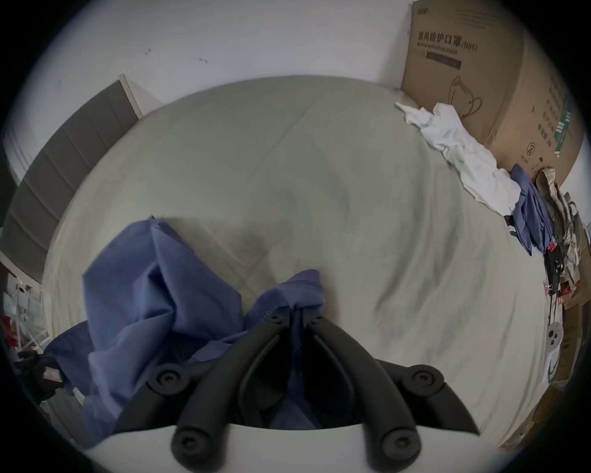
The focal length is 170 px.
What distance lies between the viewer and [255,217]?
6.63 inches

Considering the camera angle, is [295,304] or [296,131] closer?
[295,304]

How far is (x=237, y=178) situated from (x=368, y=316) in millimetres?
200

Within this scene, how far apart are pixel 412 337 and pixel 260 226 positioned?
0.552 feet

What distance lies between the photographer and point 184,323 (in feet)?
0.347

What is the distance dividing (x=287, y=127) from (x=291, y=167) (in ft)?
0.364

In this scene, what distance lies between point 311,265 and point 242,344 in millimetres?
88

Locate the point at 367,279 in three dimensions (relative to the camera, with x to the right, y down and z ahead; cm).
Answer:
(6.0, 3.5, 13.4)

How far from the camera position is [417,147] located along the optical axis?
23.1 centimetres

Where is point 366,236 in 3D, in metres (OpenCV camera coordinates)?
(0.066, -0.001, 0.153)

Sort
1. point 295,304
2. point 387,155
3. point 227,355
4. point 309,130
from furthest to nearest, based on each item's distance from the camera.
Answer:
1. point 309,130
2. point 387,155
3. point 295,304
4. point 227,355

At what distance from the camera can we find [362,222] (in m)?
0.160

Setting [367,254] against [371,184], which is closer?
[367,254]

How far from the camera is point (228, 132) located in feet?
0.869

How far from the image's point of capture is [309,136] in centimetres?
23.8

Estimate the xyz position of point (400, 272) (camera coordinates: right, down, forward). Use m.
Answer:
(0.092, 0.031, 0.134)

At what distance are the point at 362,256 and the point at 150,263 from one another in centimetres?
20.8

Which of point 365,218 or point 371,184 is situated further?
point 371,184

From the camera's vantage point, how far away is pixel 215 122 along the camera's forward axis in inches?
11.81

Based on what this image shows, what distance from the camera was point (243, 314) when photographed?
12.7 centimetres

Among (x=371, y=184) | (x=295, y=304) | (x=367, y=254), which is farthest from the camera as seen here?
(x=371, y=184)

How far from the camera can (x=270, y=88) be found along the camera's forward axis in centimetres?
41.7

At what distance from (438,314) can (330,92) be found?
534mm
